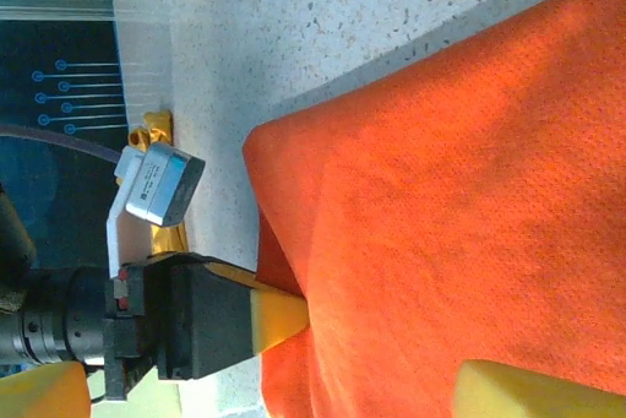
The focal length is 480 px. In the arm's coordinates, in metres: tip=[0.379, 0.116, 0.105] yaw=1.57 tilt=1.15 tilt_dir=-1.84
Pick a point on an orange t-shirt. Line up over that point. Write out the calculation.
Orange t-shirt: pixel (482, 178)
Going straight down, the gripper lands at: (544, 308)
Error right in the picture ≈ -0.023 m
Error up in the picture ≈ 0.031 m
Picture right, in the arm's axes = (cos(yaw), sin(yaw)) = (cos(1.57), sin(1.57)) = (0.001, 1.000)
Picture up, in the arm's axes = (-sin(yaw), cos(yaw)) = (-1.000, 0.001)
Move = error right × picture right + error up × picture up = -0.023 × (0.001, 1.000) + 0.031 × (-1.000, 0.001) = (-0.031, -0.023) m
Goal = tip + move = (0.379, 0.116) + (-0.031, -0.023) = (0.348, 0.093) m
Distance to move = √((-0.031)² + (-0.023)²) = 0.039 m
Lined up before moving (within 0.02 m)? 0.039 ≥ 0.02, so no
